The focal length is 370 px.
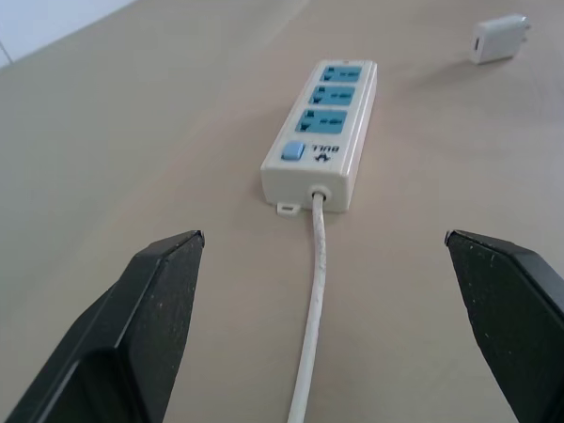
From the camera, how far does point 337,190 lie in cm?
22.7

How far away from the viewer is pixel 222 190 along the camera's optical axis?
27.5cm

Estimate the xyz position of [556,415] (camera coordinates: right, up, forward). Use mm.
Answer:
(48, -36, 63)

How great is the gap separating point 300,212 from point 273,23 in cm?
41.6

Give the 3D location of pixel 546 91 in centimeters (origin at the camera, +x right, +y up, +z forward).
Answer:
(23.5, 10.7, 32.1)

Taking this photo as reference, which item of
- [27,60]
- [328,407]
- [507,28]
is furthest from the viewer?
[27,60]

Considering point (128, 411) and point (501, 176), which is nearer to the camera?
point (128, 411)

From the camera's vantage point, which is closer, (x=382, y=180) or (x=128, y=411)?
(x=128, y=411)

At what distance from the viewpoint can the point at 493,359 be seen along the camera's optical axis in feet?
0.263

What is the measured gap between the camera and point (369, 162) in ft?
0.913

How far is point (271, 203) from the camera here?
0.256 metres

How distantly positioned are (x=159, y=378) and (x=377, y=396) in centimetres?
11.5

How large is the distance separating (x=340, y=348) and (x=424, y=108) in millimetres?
241

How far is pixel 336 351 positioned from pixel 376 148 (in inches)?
6.84

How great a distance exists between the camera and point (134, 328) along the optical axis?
2.42 inches

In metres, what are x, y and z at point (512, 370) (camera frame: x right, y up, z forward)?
(0.047, -0.033, 0.073)

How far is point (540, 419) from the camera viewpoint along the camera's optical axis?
0.216 ft

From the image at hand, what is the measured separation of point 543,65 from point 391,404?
1.219 feet

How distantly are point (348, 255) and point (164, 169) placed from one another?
0.173 m

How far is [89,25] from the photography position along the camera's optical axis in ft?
2.186

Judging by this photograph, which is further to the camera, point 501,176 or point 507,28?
point 507,28

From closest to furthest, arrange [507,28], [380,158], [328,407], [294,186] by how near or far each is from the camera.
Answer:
[328,407] < [294,186] < [380,158] < [507,28]

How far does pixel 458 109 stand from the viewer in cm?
31.8
